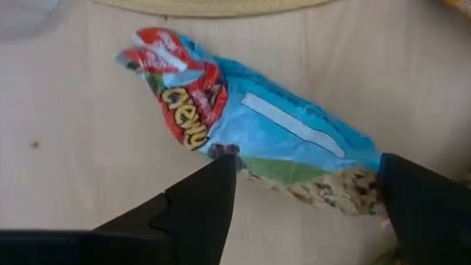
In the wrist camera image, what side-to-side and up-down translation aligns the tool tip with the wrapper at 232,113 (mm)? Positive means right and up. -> [-24, 13]
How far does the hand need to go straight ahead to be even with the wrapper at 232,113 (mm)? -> 18
